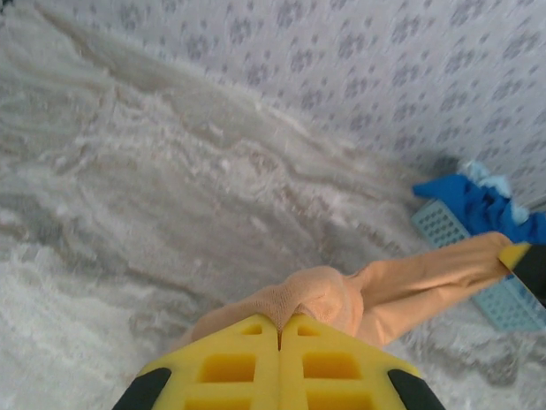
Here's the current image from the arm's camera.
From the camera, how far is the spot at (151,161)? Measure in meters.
0.499 m

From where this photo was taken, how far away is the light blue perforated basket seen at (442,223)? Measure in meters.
0.629 m

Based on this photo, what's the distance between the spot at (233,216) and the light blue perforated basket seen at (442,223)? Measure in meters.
0.384 m

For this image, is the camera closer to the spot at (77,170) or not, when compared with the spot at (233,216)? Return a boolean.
True

